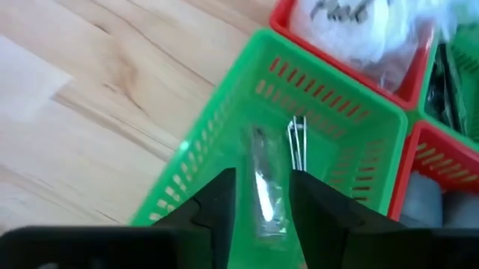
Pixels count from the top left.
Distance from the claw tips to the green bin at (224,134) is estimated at 7.9 centimeters.
